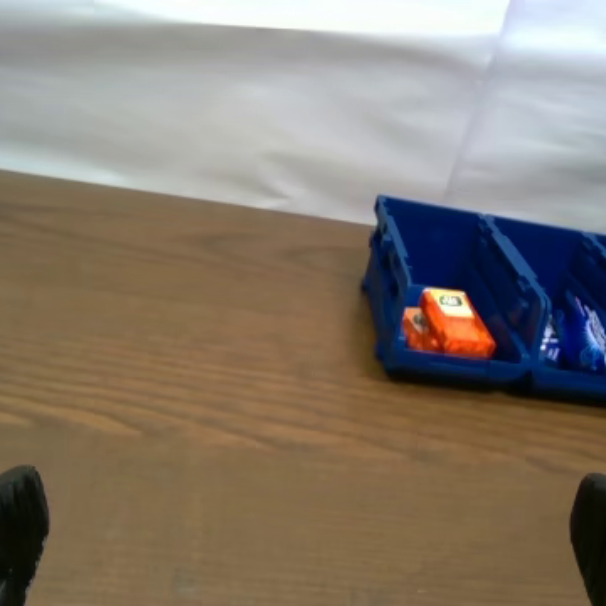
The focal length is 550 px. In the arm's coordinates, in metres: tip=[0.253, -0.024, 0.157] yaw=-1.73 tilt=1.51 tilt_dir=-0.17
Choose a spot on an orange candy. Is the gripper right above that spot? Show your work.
Orange candy: at (457, 329)
Spot straight below the gripper: below the picture
Gap right in the picture ≈ 0.118 m
Gap up in the picture ≈ 0.263 m
Picture right, in the arm's axes = (cos(yaw), sin(yaw)) = (cos(-1.73), sin(-1.73)) = (-0.159, -0.987)
Picture up, in the arm's axes = (-sin(yaw), cos(yaw)) = (0.987, -0.159)
Move = gap right × picture right + gap up × picture up = 0.118 × (-0.159, -0.987) + 0.263 × (0.987, -0.159) = (0.241, -0.158) m
New position = tip + move = (0.253, -0.024) + (0.241, -0.158) = (0.494, -0.182) m
Distance to move = √(0.241² + (-0.158)²) = 0.288 m
Lined up (within 0.02 m)? 0.288 ≥ 0.02, so no
